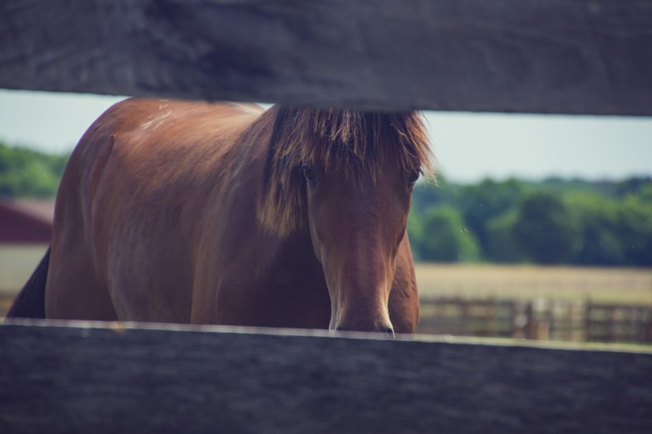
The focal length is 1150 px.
At what distance from the camera does the brown horse at (235,218) appear?
3.39 metres.
how far away is the surface at (634,14) from the camera in this shot
1.96 metres.
Determine whether the surface at (485,83) is positioned at a distance of less than 2.6 metres from the camera.
Yes.
How far is the surface at (209,34) from me, looking through this camera?
1.99 metres.
Work out how far the surface at (136,311) is from the camera's viewpoint.
3.89 metres.
Taking depth into account, what's the distance between the brown horse at (235,218) and the surface at (209,34)?
1.44 metres.
